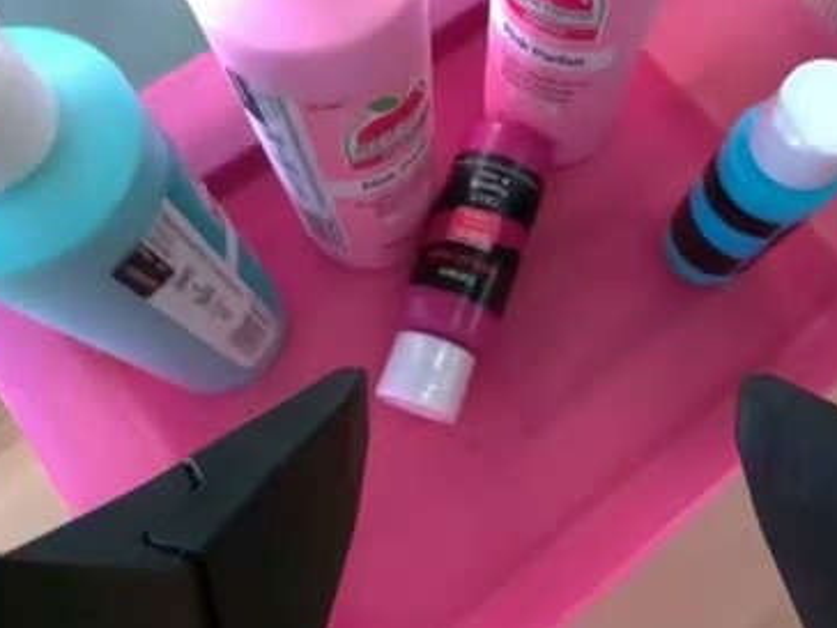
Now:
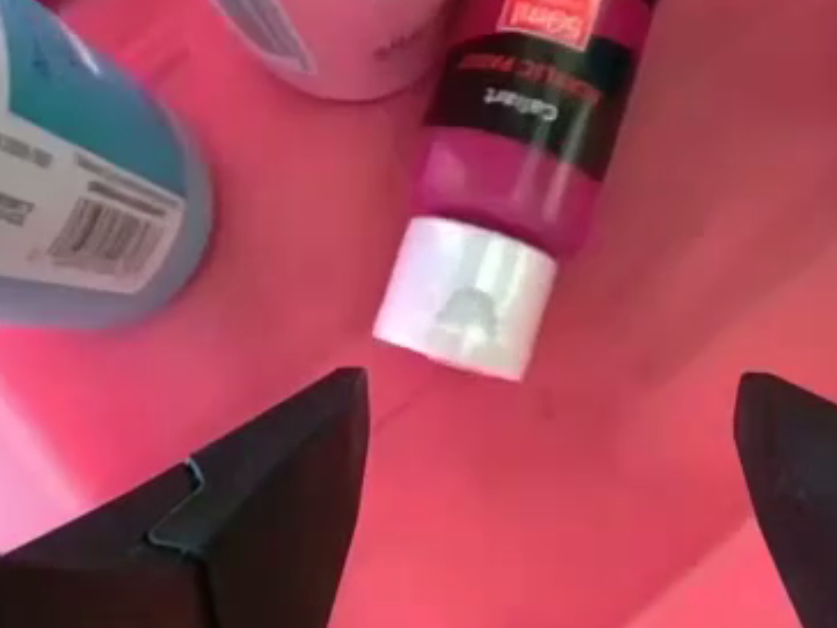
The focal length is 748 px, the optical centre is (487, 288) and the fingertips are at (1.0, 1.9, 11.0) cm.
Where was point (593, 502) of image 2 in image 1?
[496, 501]
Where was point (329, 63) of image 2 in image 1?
[359, 250]
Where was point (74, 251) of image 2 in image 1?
[236, 339]
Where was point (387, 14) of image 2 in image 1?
[392, 230]
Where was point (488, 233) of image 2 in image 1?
[440, 340]
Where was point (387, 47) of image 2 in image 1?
[390, 243]
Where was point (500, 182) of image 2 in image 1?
[446, 314]
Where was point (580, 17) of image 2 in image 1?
[488, 234]
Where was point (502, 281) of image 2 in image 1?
[446, 365]
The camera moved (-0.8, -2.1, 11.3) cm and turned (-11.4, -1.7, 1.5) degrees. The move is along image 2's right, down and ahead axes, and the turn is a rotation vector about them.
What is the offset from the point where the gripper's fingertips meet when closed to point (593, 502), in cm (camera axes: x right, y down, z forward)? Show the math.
In image 1: (496, 501)
Lens distortion: small
With the camera's turn undone = (496, 501) rotated by (11.4, 1.7, -1.5) degrees = (521, 346)
Disparity in y = 346 − 502 = -156 px
Pixels from centre = 346 − 288 = 58 px
Depth = (focal length × move down − pixels from centre × move ahead) / disparity = (748 × (-2.1) − 58 × 11.3) / (-156) = (-1570.8 − 655.4) / (-156) = -2226.2 / (-156) = 14.3 cm
Right of the camera = (x − centre x) × depth / focal length = (593 − 487) × 14.3 / 748 = 2.0 cm
Down from the camera = (y − centre y) × depth / focal length = (502 − 288) × 14.3 / 748 = 4.1 cm
Offset = (right, down, depth) − fingertips = (2.0, 4.1, 14.3) − (1.0, 1.9, 11.0) = (1.0, 2.2, 3.3) cm
Between the fingers? no
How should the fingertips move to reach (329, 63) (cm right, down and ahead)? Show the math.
In image 1: (359, 250)
Lens distortion: too large to triangulate
Estimated depth ≈ 12.7 cm
Right of the camera = (x − centre x) × depth / focal length = (329 − 487) × 12.7 / 748 = -2.7 cm
Down from the camera = (y − centre y) × depth / focal length = (63 − 288) × 12.7 / 748 = -3.8 cm
Offset = (right, down, depth) − fingertips = (-2.7, -3.8, 12.7) − (1.0, 1.9, 11.0) = (-3.7, -5.7, 1.7) cm
Between the fingers? no
